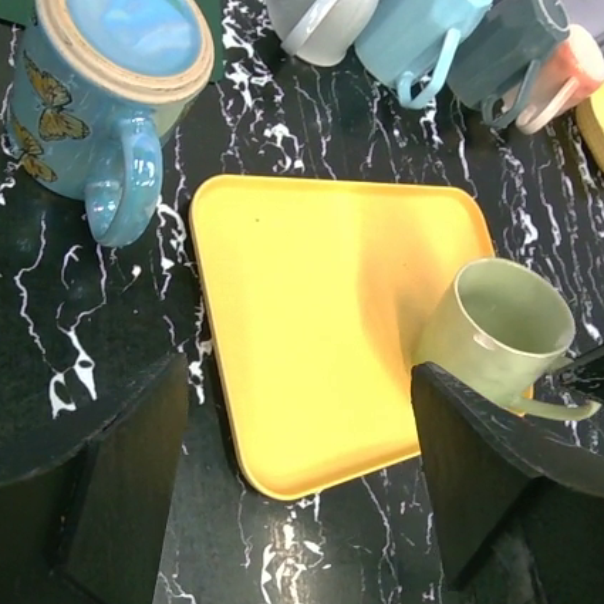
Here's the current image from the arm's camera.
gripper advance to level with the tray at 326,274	21 centimeters
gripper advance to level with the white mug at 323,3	37 centimeters
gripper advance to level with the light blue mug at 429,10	41 centimeters
